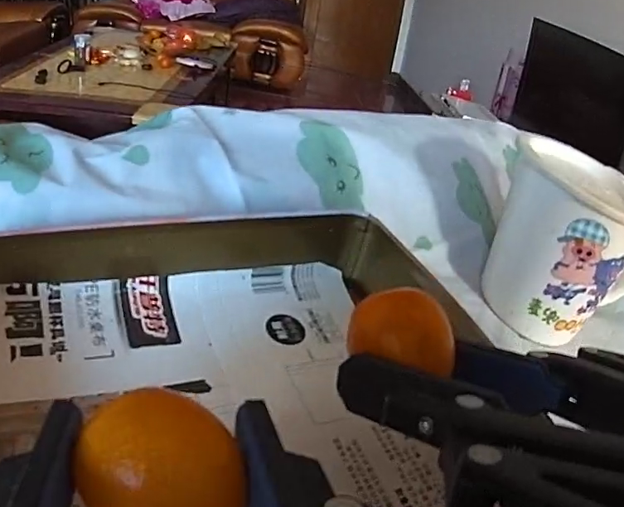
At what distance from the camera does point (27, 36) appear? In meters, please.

2.470 m.

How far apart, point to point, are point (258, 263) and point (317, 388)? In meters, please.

0.069 m.

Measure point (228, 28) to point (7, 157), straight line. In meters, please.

3.230 m.

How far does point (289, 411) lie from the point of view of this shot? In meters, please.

0.194 m.

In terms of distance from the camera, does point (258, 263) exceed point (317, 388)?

Yes.

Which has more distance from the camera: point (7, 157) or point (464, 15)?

Point (464, 15).

